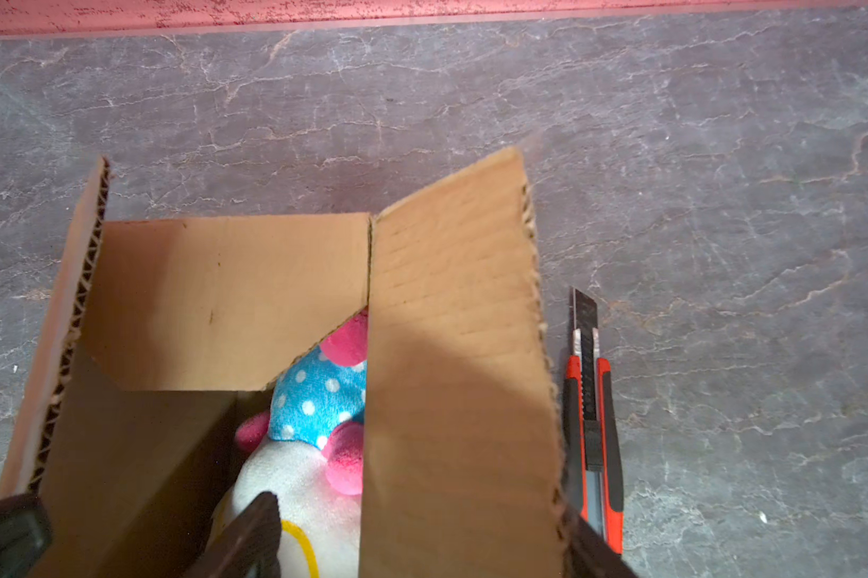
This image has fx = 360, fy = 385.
- which direction should the gripper slide sideways so it gets farther from the box @ <190, 306>?
- right
- Say right or left: where is the red-and-black utility knife @ <590, 423> relative to the gripper jaws in the photo?
- right
- Would the gripper's fingertips pass the box @ <190, 306> on a forward move of 6 inches?
- yes
- Seen from the camera, does the box @ <190, 306> have to move closer or farther to get over to the red-and-black utility knife @ <590, 423>?
- farther
- Down or up in the picture: which way must the box @ <190, 306> go to end up at the red-and-black utility knife @ <590, 423>?
- down
